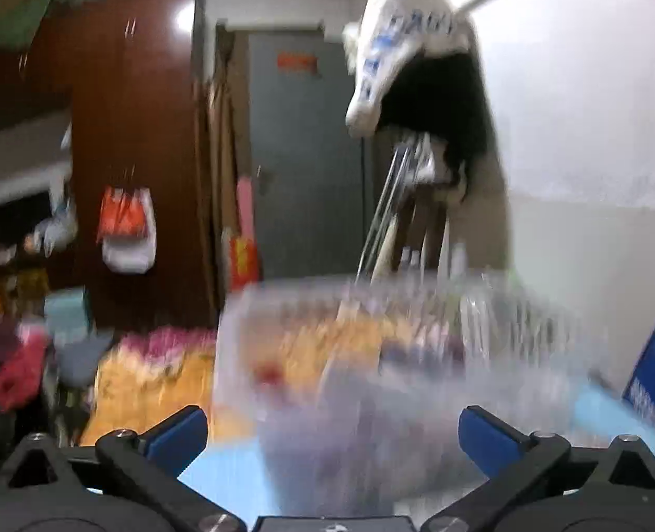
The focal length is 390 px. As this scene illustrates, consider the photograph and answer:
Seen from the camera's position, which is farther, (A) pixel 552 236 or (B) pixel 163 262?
(B) pixel 163 262

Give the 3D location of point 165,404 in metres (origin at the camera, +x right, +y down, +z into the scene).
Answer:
(-0.387, 0.319, 0.824)

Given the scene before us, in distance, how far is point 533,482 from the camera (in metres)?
0.065

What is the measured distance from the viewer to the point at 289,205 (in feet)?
8.428

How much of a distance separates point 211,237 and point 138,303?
2.003 ft

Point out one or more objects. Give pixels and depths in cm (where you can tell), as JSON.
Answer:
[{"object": "dark wooden wardrobe", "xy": [133, 133], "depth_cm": 196.8}, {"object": "white printed bag", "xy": [395, 55], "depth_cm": 99.9}, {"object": "grey door", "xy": [306, 158], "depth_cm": 253.2}, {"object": "clear plastic box", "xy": [384, 358]}, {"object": "yellow-orange cloth", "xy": [149, 394], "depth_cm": 87.7}]

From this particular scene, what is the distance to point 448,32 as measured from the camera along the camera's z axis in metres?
1.174

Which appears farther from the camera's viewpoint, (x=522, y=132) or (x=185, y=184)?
(x=185, y=184)

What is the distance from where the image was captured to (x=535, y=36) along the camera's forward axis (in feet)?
2.859

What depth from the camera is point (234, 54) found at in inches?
94.72

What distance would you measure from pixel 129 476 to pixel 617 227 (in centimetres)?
96.7

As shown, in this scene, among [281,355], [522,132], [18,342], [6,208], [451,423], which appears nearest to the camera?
[451,423]

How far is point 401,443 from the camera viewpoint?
0.681ft

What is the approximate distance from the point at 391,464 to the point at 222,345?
0.433 feet

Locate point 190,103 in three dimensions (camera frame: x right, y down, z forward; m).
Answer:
(-0.773, -0.955, 2.008)

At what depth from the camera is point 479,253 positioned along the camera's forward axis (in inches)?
52.20

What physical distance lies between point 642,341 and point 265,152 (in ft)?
7.563

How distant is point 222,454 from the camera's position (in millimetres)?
305
